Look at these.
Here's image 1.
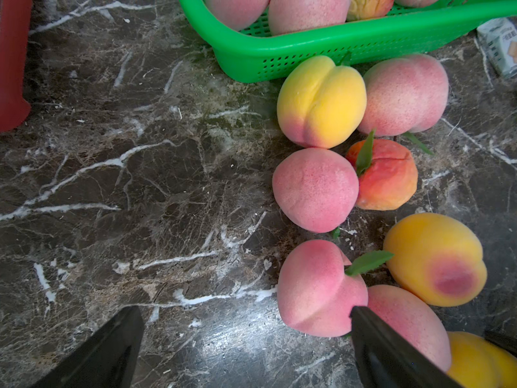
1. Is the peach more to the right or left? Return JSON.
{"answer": "right"}
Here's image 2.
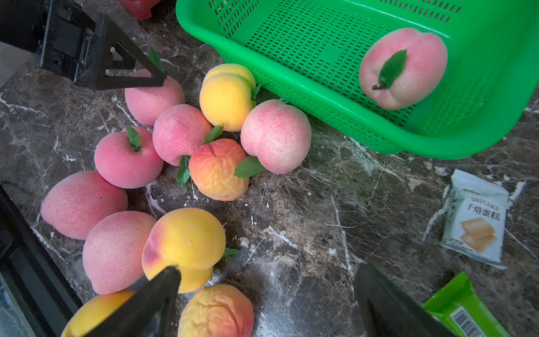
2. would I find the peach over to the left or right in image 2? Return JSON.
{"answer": "left"}
